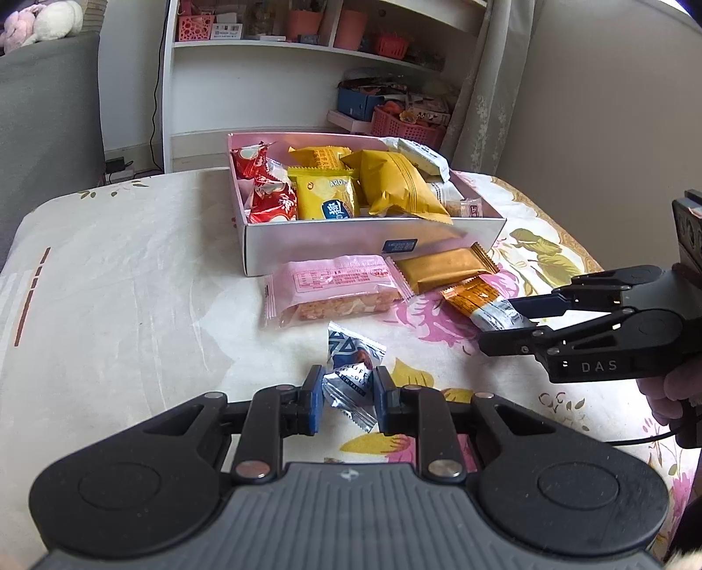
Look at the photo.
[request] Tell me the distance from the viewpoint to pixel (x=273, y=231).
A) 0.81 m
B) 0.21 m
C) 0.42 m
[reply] B
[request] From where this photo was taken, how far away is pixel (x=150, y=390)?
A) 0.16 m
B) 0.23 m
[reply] A
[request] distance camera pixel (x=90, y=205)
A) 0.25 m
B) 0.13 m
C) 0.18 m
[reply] A
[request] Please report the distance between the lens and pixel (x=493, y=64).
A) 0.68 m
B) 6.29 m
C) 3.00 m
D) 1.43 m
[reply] A
